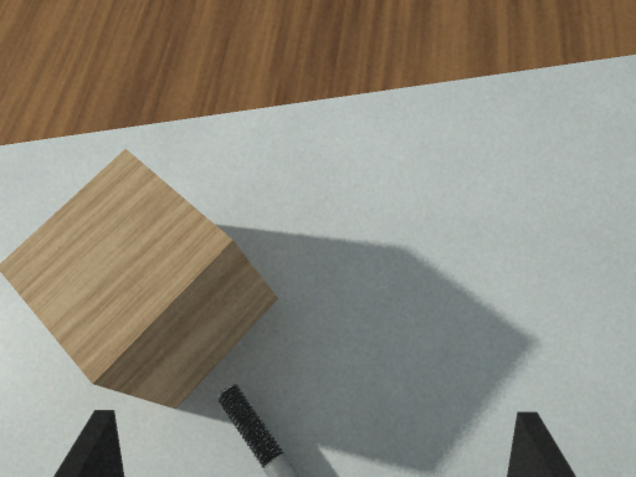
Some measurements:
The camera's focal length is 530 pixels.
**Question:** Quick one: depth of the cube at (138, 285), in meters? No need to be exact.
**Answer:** Looks like 0.14 m.

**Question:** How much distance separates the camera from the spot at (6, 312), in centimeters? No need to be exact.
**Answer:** Looks like 20 cm.

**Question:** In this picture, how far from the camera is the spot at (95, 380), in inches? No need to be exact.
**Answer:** The camera is 5 in from the spot at (95, 380).

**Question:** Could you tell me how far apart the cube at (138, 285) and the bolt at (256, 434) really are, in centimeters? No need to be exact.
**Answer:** Looks like 6 cm.

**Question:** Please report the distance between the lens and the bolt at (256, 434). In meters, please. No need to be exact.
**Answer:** Around 0.16 m.

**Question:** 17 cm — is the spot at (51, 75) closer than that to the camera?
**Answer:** no

